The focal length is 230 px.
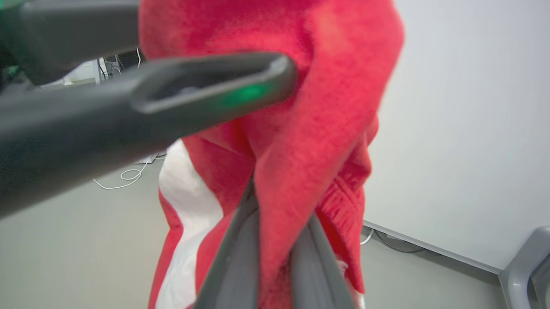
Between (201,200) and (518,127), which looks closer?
(201,200)

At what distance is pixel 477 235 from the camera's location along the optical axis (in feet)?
1.755

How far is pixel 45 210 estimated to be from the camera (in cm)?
80.6

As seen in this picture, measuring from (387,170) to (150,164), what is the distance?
1.007 m

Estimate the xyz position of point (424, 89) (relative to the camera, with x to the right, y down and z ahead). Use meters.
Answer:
(0.318, -0.139, 0.475)

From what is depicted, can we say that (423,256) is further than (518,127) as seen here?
Yes

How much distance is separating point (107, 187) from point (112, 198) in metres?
0.084

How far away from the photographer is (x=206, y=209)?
11.9 cm

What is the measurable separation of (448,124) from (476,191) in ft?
0.574

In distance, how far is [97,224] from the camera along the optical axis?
2.494 feet

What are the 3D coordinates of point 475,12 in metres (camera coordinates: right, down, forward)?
(0.359, -0.255, 0.383)

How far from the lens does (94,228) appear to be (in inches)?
29.24

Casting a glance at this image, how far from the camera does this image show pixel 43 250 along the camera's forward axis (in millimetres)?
663

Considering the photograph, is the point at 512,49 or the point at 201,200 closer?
the point at 201,200

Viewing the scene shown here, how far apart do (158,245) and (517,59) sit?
0.962 metres

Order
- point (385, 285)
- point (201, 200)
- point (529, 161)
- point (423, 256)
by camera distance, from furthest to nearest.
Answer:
point (423, 256), point (385, 285), point (529, 161), point (201, 200)

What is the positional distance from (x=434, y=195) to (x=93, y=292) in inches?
35.34

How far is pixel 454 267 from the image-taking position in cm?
63.3

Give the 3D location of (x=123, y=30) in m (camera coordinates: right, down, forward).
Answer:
(-0.044, -0.036, 0.065)

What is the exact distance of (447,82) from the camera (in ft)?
1.468

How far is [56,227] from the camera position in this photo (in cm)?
74.2

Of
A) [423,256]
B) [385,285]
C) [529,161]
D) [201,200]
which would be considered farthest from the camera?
[423,256]

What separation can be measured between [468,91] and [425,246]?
429 mm
